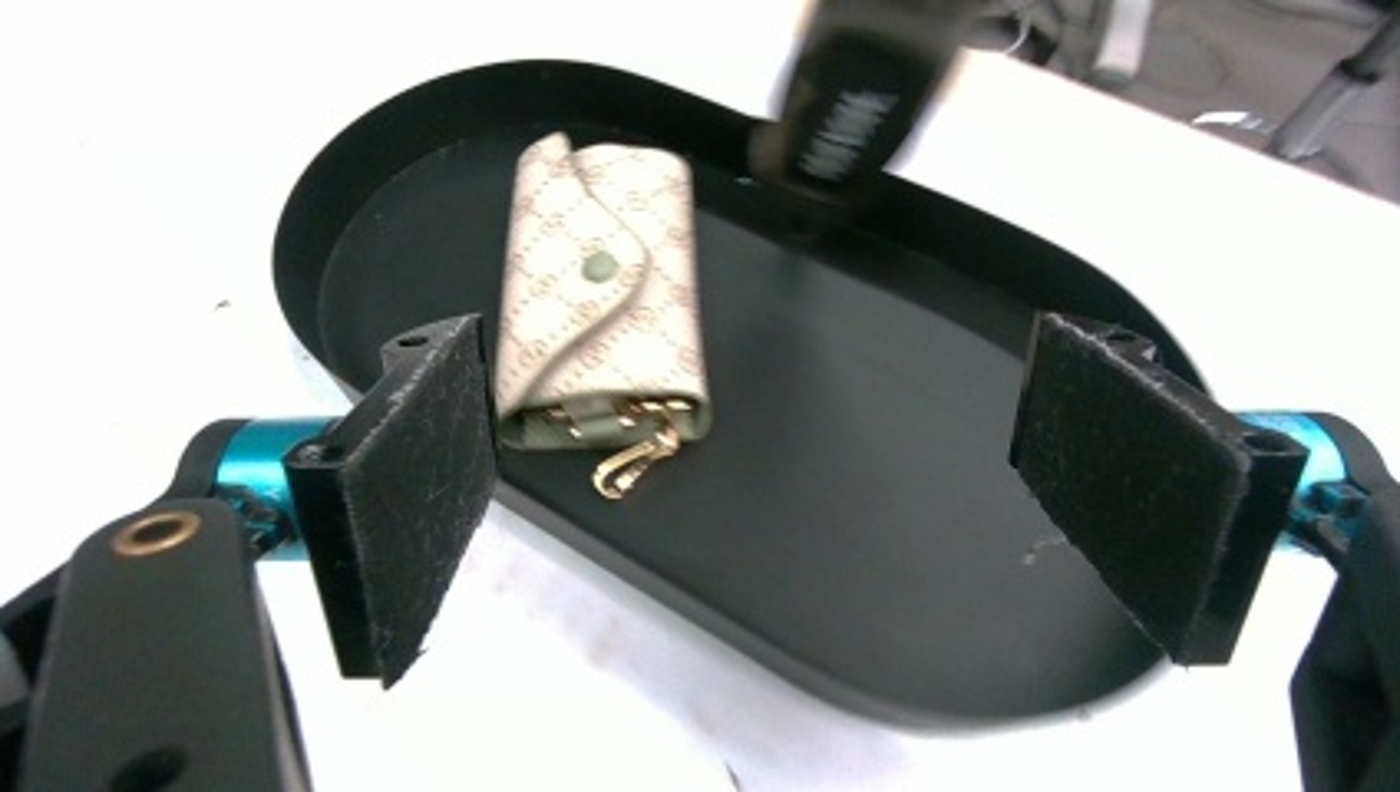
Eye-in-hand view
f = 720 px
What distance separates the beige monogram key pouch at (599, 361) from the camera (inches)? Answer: 7.9 in
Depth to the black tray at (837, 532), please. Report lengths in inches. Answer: 8.1 in
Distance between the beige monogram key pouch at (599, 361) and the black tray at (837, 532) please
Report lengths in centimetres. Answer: 8.3 cm
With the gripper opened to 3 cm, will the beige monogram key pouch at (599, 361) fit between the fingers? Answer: No
